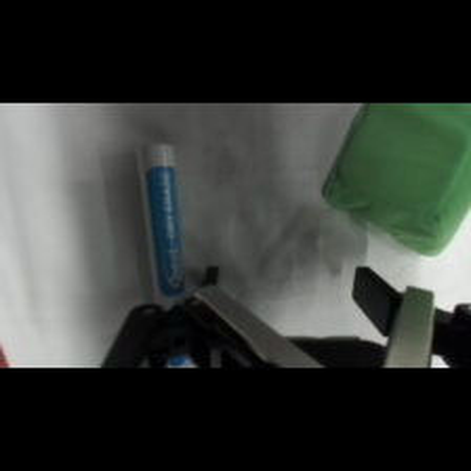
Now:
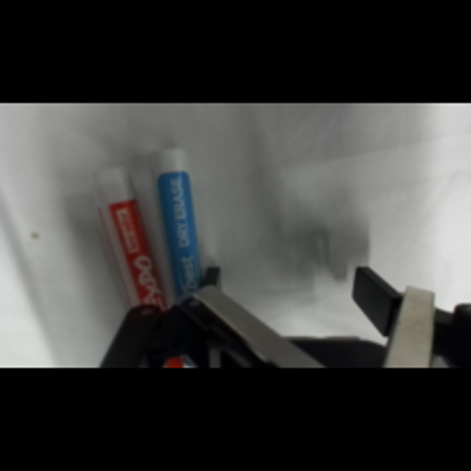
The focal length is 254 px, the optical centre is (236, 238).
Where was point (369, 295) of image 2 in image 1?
on the gripper
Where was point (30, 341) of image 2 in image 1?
out of view
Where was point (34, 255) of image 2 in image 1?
out of view
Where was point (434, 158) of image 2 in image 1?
[279, 191]
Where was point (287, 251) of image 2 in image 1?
[103, 272]
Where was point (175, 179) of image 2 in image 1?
moved
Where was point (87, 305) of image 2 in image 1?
out of view
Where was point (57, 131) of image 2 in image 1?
out of view
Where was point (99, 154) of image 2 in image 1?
out of view
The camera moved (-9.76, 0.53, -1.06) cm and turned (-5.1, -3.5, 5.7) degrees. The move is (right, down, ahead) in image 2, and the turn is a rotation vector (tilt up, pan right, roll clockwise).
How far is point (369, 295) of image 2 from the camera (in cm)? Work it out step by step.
Match in image 1: it moves with the camera, so can't triangulate
Depth ≈ 13.3 cm
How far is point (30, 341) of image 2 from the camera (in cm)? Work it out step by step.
Match in image 1: out of view, so can't triangulate
Depth ≈ 14.3 cm
